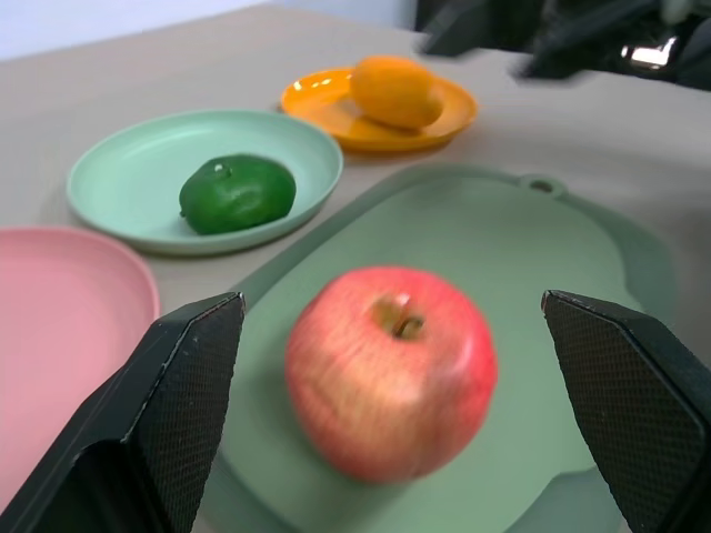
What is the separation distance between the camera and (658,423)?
64mm

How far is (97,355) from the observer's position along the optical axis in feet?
0.698

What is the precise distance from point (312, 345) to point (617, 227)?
0.256 m

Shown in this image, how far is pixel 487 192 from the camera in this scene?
1.092ft

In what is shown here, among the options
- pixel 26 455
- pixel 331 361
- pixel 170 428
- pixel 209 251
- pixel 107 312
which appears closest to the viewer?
pixel 170 428

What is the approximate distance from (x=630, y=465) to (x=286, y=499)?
0.130 meters

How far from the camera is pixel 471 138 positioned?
409 mm

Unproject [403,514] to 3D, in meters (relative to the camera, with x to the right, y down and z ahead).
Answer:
(0.018, 0.091, 0.160)

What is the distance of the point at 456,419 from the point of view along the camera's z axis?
140 millimetres

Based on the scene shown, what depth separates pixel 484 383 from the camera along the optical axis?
14.6 centimetres

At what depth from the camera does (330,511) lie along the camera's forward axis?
0.161 metres

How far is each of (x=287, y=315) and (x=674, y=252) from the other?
25.1cm

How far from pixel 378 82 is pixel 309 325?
30.8 centimetres

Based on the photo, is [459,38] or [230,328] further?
[459,38]

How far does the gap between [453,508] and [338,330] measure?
83 mm

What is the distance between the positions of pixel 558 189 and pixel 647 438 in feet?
1.005

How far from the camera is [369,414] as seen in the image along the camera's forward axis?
13.6 centimetres

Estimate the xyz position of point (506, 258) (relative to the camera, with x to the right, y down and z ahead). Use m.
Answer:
(0.095, -0.007, 0.275)

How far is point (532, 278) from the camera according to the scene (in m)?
0.260

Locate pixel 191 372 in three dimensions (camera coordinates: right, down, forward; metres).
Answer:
(-0.027, 0.017, 0.072)

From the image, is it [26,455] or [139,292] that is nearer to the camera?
[26,455]

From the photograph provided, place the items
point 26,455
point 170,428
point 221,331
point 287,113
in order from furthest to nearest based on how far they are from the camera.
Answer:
point 287,113 → point 26,455 → point 221,331 → point 170,428
